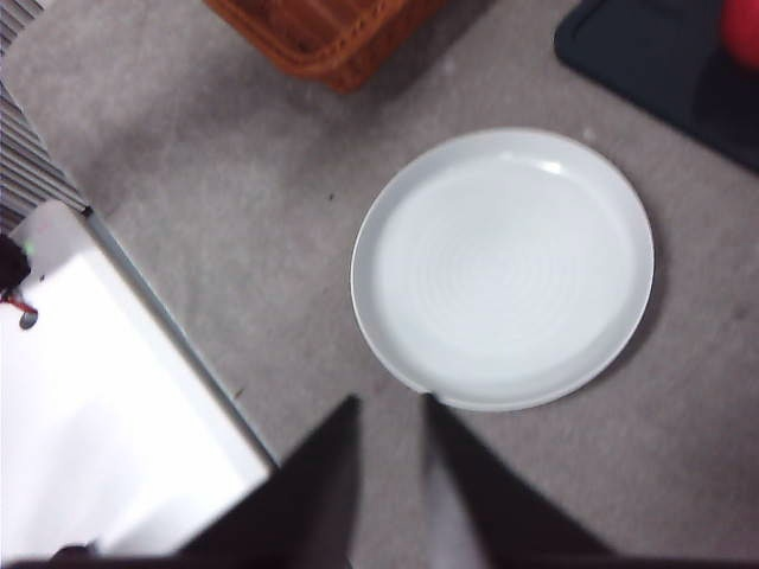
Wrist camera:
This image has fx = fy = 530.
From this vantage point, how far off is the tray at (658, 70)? Around 0.360 m.
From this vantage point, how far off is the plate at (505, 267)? Around 0.345 m.
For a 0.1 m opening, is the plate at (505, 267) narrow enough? No
